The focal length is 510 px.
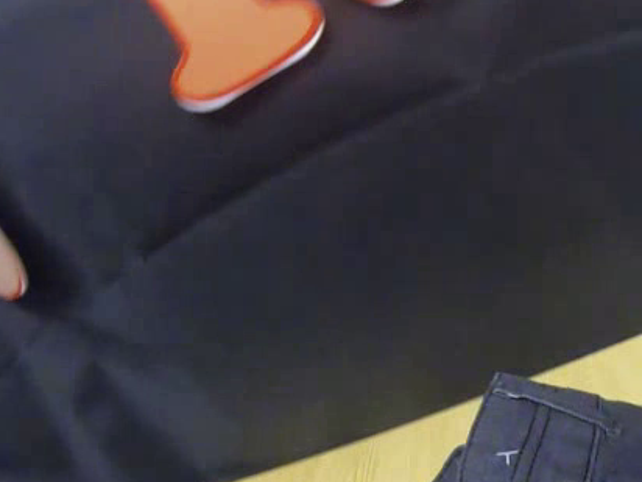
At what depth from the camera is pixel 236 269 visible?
386 millimetres

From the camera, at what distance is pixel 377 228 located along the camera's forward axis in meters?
0.354

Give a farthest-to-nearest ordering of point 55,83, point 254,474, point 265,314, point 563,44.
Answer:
point 254,474
point 265,314
point 55,83
point 563,44

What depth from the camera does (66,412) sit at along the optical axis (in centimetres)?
51.4

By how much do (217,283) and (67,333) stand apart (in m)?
0.195

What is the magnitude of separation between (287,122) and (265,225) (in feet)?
0.285

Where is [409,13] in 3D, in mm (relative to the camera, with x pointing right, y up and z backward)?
(43, 162, -274)

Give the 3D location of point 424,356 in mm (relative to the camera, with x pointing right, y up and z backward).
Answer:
(88, -111, -410)

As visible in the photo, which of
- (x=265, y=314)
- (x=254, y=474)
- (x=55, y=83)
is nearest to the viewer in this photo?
(x=55, y=83)

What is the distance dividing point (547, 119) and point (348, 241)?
168 mm

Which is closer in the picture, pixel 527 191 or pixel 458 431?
pixel 527 191

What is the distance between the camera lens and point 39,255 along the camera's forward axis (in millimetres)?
403

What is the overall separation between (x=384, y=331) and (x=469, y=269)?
0.310 feet

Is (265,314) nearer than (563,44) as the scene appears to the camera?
No

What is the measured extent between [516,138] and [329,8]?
0.152 meters

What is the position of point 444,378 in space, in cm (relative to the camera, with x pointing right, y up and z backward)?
(11.1, -13.8, -42.2)

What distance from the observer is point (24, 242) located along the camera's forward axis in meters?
0.397

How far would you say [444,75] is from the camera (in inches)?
11.51

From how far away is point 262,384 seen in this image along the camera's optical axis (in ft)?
1.476

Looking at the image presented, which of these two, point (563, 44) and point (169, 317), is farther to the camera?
point (169, 317)

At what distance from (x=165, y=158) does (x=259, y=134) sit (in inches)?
2.80

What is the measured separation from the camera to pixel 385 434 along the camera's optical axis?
46.7cm

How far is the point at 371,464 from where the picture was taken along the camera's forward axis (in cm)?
43.6
